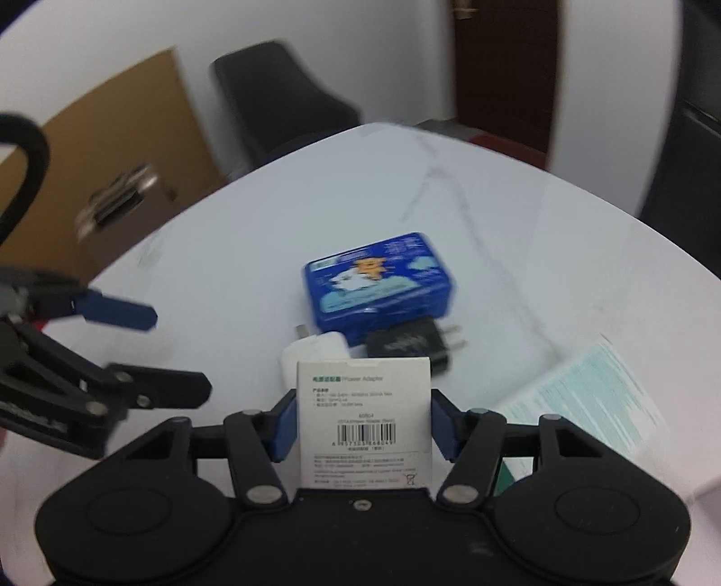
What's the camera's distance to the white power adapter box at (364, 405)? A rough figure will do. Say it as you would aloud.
five inches
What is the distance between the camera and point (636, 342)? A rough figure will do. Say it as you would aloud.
seven inches
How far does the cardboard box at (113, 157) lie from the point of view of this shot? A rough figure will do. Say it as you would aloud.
thirty-six inches
